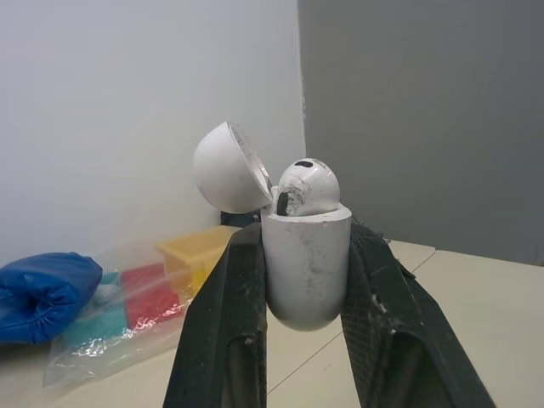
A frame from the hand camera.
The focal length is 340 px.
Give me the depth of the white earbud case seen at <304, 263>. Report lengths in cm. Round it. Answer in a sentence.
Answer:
The white earbud case seen at <304, 263> has a depth from the camera of 7 cm.
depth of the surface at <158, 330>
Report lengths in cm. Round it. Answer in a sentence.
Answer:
Seen from the camera, the surface at <158, 330> lies at a depth of 40 cm.
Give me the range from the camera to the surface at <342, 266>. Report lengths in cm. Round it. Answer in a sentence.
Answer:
The distance between the lens and the surface at <342, 266> is 7 cm.
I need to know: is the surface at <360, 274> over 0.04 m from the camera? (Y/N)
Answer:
Y
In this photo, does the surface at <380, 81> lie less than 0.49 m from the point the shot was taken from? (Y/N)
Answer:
N
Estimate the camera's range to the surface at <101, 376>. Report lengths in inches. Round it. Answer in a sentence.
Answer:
The range from the camera to the surface at <101, 376> is 14 in.
